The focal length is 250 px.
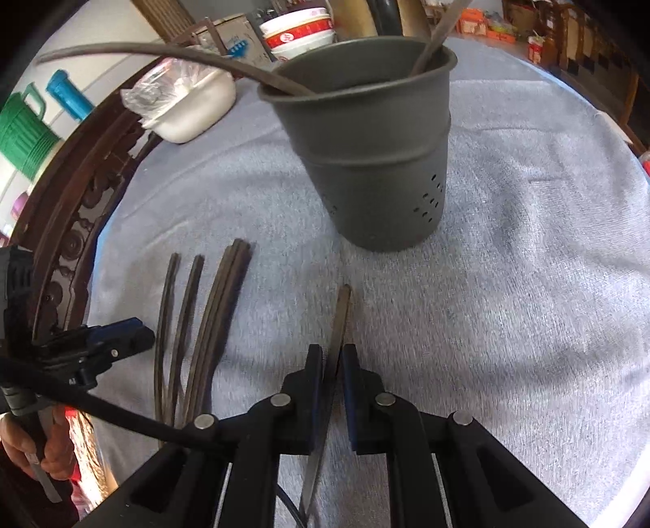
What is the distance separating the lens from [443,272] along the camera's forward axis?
12.9cm

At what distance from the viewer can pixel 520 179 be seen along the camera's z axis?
5.05 inches

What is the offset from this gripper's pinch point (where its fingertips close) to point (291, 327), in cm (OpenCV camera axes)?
(-2.3, -1.2, 1.5)

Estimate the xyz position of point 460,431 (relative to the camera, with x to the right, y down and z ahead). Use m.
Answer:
(0.042, 0.046, 0.062)

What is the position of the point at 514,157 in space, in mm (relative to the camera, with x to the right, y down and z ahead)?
(147, -102, 137)

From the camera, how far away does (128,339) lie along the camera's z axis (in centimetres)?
13.8

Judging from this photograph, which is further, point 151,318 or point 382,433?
point 151,318

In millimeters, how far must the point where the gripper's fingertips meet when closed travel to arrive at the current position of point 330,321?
19

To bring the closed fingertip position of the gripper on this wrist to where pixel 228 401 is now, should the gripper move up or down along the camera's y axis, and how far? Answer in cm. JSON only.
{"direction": "down", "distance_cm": 3.6}

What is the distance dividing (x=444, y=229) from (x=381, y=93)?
0.102 metres

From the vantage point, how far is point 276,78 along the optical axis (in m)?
0.071

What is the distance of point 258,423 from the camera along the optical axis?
68 mm

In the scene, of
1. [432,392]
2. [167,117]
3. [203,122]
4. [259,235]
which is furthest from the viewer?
[203,122]

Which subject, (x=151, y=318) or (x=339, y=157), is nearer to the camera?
(x=339, y=157)

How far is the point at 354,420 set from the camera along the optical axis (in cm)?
7.5

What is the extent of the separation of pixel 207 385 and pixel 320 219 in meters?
0.136

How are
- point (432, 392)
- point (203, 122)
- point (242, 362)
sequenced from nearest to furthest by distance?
1. point (432, 392)
2. point (242, 362)
3. point (203, 122)

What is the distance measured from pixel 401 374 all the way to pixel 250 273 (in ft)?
0.387

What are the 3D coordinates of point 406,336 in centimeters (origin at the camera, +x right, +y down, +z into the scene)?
(4.0, 2.6, 12.3)

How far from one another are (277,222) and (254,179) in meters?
0.067

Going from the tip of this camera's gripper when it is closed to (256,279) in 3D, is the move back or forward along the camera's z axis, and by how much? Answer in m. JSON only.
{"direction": "forward", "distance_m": 0.036}

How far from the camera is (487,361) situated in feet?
0.343

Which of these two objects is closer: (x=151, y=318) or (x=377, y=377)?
(x=377, y=377)

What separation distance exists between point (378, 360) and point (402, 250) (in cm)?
6.5

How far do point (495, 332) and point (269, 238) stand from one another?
0.157m

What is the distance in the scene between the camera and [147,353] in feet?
0.575

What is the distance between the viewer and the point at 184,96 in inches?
9.19
